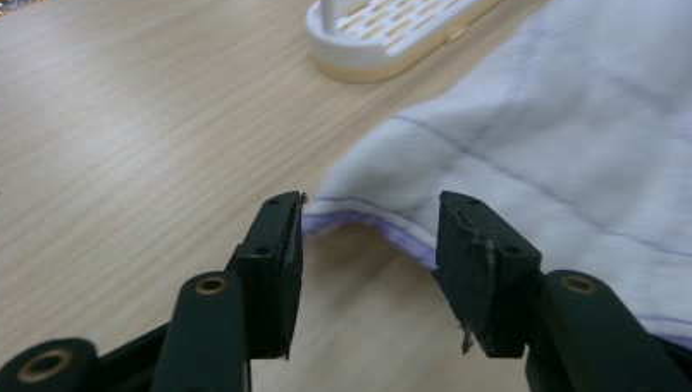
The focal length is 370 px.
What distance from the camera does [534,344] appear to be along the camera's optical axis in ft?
0.227

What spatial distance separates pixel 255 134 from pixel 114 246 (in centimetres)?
8.7

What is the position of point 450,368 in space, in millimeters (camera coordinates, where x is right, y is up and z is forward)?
(37, -61, 132)

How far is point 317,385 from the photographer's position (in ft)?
0.430

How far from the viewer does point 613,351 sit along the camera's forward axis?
0.172 ft

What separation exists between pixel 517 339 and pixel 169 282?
0.447 ft

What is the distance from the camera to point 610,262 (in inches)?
5.25

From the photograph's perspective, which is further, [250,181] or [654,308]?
[250,181]

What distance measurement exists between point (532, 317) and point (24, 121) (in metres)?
0.282

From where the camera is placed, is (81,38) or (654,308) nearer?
(654,308)

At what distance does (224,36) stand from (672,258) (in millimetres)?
275

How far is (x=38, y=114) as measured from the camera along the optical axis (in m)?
0.223

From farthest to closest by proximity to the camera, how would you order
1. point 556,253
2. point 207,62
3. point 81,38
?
point 81,38 → point 207,62 → point 556,253

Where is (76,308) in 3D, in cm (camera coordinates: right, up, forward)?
(-11.1, -4.6, 15.1)

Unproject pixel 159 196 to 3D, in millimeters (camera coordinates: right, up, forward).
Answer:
(-92, 0, 183)

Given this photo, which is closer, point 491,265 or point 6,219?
point 491,265

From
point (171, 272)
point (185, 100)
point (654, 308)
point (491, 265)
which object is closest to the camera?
point (491, 265)

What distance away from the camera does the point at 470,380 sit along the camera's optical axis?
0.426 ft

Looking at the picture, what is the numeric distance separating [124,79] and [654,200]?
0.298 m

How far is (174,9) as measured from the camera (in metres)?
0.288

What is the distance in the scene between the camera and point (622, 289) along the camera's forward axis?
0.409 feet

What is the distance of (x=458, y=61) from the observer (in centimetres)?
23.2

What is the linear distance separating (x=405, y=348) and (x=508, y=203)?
0.070m
